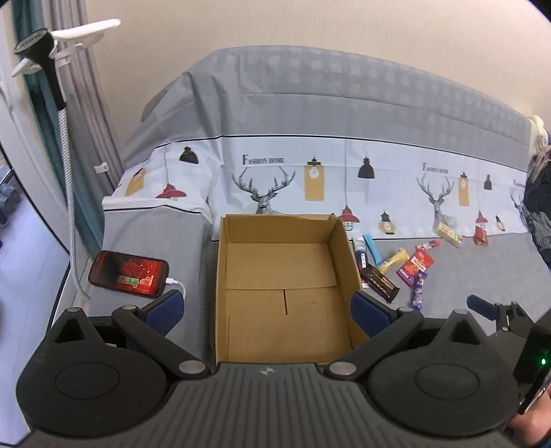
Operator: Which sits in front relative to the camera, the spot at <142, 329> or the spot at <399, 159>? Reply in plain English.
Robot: The spot at <142, 329> is closer to the camera.
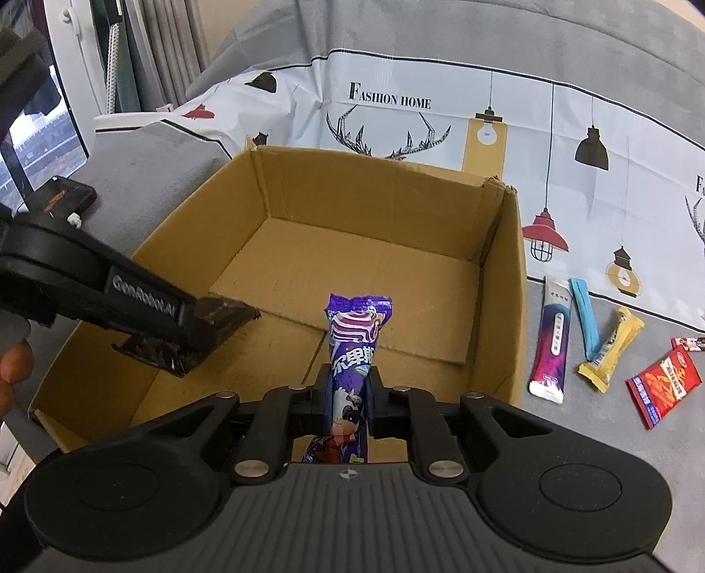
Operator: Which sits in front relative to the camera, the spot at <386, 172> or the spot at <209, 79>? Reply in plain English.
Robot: The spot at <386, 172> is closer to the camera.
